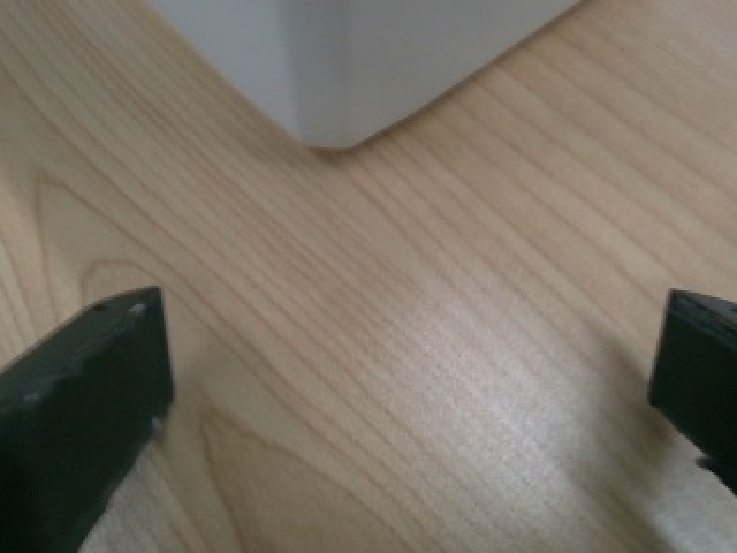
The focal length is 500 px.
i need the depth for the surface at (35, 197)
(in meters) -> 0.12 meters
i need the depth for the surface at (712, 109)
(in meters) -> 0.13 meters
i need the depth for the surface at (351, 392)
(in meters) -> 0.10 meters
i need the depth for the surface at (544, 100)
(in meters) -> 0.13 meters
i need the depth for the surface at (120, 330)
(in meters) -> 0.07 meters
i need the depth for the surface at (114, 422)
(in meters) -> 0.07 meters
